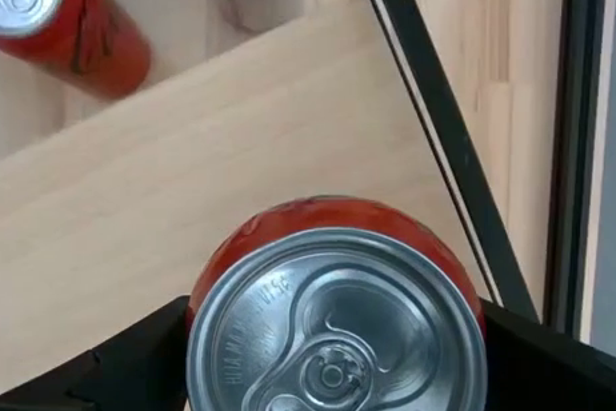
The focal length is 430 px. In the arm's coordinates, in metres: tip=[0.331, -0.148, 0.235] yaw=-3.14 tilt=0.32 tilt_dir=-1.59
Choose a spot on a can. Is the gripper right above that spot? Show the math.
Can: at (338, 360)
Where the gripper would land: (332, 310)
Offset right in the image ≈ -0.002 m
Offset up in the image ≈ -0.004 m
Image right, in the arm's axes = (cos(yaw), sin(yaw)) = (cos(-3.14), sin(-3.14)) = (-1.000, -0.002)
Image up, in the arm's axes = (-sin(yaw), cos(yaw)) = (0.002, -1.000)
Move = offset right × image right + offset up × image up = -0.002 × (-1.000, -0.002) + (-0.004) × (0.002, -1.000) = (0.002, 0.004) m
Goal = tip + move = (0.331, -0.148) + (0.002, 0.004) = (0.333, -0.144) m
Distance to move = √(0.002² + 0.004²) = 0.004 m
Lined up (within 0.02 m)? 0.004 < 0.02, so yes
